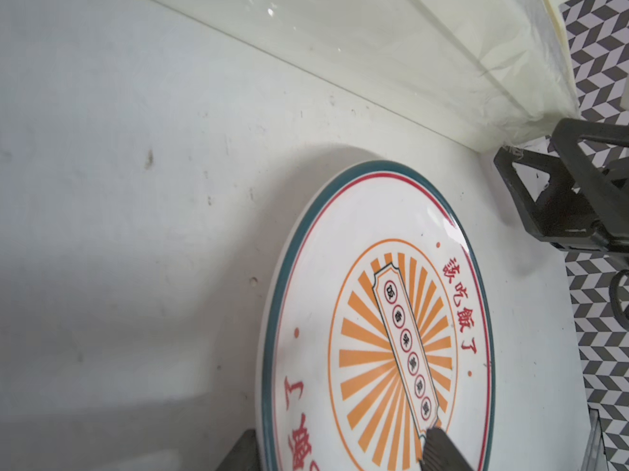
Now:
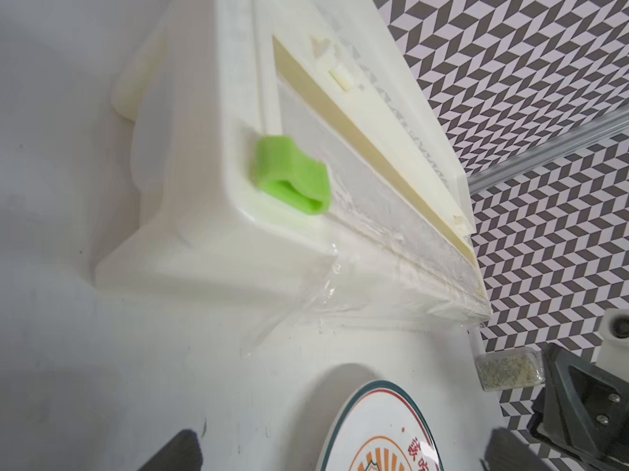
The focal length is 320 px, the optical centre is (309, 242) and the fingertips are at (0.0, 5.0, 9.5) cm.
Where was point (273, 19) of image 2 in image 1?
out of view
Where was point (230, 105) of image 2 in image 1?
out of view
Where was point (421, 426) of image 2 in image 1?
[459, 242]
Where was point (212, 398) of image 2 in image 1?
[163, 130]
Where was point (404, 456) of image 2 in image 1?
[438, 274]
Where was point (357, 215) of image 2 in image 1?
out of view
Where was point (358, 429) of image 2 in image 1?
[371, 220]
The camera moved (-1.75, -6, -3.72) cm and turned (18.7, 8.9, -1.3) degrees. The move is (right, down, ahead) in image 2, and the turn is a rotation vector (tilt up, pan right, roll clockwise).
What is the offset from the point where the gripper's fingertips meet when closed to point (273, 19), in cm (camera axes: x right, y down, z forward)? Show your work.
Match in image 1: out of view, so can't triangulate
Estimated depth ≈ 11.8 cm
Right of the camera ≈ -1.4 cm
Down from the camera ≈ -7.7 cm
From the fingertips = (right, down, depth) - fingertips = (-1.4, -7.7, 11.8) - (0.0, 5.0, 9.5) = (-1.4, -12.7, 2.3) cm
Between the fingers? no
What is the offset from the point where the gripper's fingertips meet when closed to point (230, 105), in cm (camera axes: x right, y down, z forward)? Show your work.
Match in image 1: out of view, so can't triangulate
Estimated depth ≈ 8.5 cm
Right of the camera ≈ -2.1 cm
Down from the camera ≈ -3.4 cm
From the fingertips = (right, down, depth) - fingertips = (-2.1, -3.4, 8.5) - (0.0, 5.0, 9.5) = (-2.1, -8.4, -1.0) cm
Between the fingers? no
